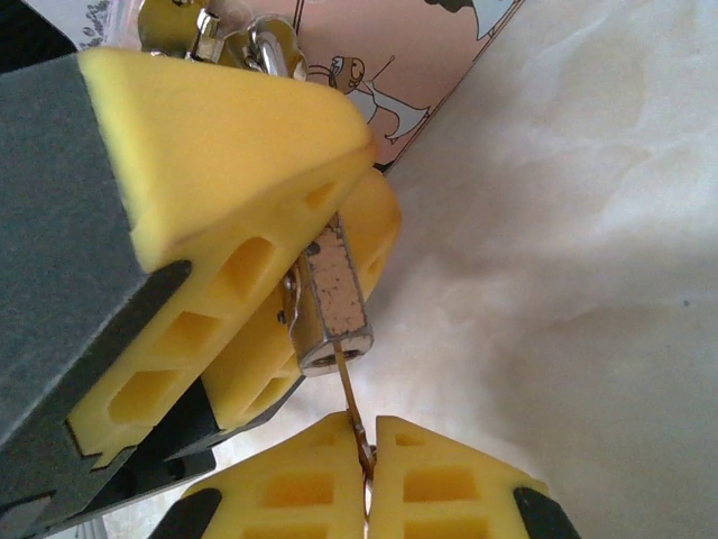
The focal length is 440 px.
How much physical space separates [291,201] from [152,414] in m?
0.041

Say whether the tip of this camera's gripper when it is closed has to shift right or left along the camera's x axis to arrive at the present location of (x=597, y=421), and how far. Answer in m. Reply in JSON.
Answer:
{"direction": "right", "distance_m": 0.045}

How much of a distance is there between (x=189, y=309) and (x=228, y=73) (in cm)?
3.5

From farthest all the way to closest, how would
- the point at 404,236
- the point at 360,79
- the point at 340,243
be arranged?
1. the point at 404,236
2. the point at 360,79
3. the point at 340,243

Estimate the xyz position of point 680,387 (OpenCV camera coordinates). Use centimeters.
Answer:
(5.5, 1.9, 7.5)

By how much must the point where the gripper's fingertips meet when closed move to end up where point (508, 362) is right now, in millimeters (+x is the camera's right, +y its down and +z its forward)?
(34, -15, 9)

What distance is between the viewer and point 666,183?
0.081 metres

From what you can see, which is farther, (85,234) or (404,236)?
(404,236)

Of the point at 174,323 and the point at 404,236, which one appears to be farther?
the point at 404,236

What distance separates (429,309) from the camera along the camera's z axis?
0.126 meters

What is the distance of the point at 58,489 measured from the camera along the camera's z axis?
6.4cm

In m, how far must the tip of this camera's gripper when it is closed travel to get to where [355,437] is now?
0.014

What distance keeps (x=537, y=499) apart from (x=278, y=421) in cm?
14.4

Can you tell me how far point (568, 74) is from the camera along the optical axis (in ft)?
0.332

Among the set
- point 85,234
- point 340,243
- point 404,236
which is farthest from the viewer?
point 404,236

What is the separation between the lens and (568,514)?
86 millimetres

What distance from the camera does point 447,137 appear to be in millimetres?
131

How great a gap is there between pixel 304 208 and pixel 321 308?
0.017 meters

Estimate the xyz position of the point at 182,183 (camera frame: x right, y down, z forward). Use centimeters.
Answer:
(-2.2, -1.1, 5.4)

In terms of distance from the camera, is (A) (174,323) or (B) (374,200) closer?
(A) (174,323)

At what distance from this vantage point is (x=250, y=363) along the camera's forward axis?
93mm

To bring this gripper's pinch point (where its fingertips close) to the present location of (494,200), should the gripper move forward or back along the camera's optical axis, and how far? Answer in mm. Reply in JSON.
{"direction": "forward", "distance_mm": 20}

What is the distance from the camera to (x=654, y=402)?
77mm

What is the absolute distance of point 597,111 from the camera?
94 mm

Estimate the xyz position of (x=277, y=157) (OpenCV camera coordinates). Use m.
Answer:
(-0.011, -0.016, 0.061)

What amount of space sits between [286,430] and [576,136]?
0.489 ft

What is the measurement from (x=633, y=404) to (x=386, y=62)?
3.72 inches
